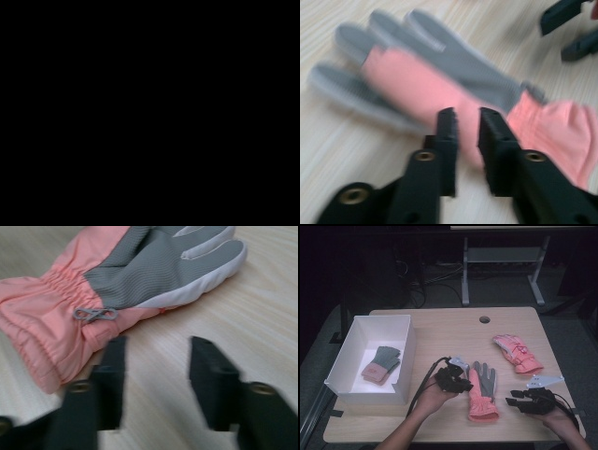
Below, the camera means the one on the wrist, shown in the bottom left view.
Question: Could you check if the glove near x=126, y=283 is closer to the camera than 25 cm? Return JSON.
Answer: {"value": true}

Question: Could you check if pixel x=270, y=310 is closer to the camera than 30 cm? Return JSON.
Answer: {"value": true}

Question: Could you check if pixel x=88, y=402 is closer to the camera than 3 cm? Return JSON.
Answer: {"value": false}

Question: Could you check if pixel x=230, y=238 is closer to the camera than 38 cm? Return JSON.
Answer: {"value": true}

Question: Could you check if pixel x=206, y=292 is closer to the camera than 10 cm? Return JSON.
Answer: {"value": false}

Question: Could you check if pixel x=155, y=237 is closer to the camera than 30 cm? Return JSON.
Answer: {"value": true}

